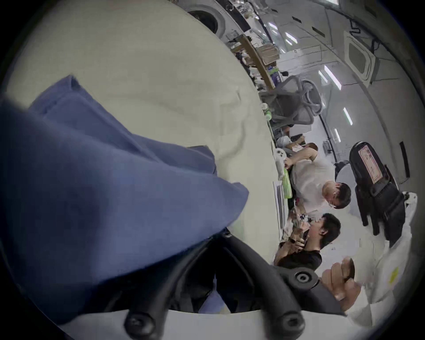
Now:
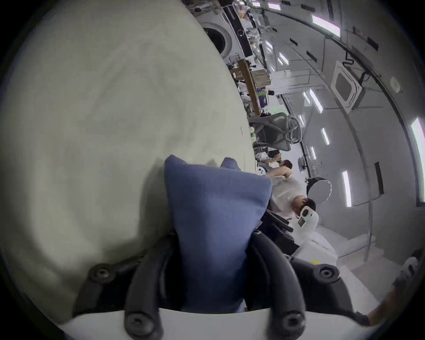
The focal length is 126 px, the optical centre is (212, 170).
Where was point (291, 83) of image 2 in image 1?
[304, 62]
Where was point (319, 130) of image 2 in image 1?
[340, 110]
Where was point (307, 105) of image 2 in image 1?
[325, 84]
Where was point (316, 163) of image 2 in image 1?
[342, 146]
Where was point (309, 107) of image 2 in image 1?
[327, 86]
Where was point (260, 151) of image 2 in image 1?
[282, 135]
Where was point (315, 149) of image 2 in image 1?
[339, 130]
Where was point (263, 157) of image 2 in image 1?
[286, 142]
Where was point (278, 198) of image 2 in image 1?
[305, 185]
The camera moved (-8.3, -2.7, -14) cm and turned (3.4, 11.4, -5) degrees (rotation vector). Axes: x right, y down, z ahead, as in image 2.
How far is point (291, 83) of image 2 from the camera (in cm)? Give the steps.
Match in image 1: (304, 62)
Lens distortion: too large to triangulate
Depth by eye ≈ 459.4 cm
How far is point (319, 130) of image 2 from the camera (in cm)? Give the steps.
Match in image 1: (340, 110)
Lens distortion: too large to triangulate
Depth by eye ≈ 488.3 cm
